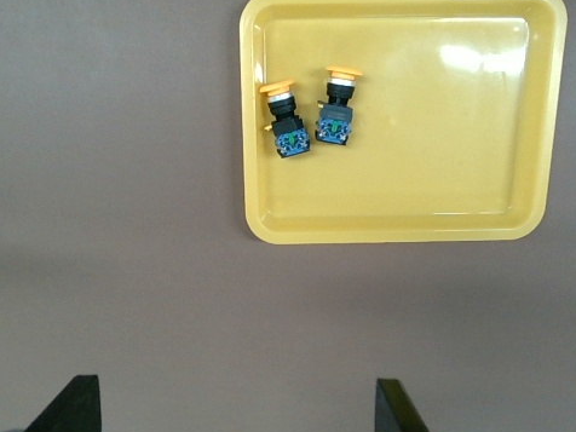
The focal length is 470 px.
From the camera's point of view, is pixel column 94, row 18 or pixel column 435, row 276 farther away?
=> pixel column 435, row 276
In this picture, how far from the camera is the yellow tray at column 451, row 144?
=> roughly 0.534 m
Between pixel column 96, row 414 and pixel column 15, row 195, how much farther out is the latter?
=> roughly 0.383 m
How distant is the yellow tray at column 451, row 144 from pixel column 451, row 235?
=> roughly 0.103 m
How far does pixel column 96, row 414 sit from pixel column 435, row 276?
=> roughly 0.483 m
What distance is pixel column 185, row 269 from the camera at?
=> roughly 0.556 m
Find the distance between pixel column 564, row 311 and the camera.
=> roughly 0.582 m
